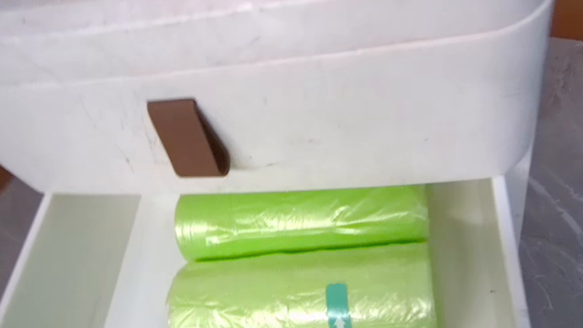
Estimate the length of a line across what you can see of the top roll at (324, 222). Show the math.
True size ≈ 13.3 cm
Edges: (175, 228), (427, 218)
Size in pixels = √((427 - 175)² + (228 - 218)²) = 252 px
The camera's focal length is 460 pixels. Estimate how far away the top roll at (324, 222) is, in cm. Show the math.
Distance = focal length × true size / size in pixels = 460 × 13.3 / 252 = 24.3 cm
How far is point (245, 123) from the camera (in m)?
0.177
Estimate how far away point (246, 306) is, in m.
0.213
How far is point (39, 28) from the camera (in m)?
0.154
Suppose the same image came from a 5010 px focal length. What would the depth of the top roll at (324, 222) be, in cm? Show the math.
Distance = focal length × true size / size in pixels = 5010 × 13.3 / 252 = 264.4 cm
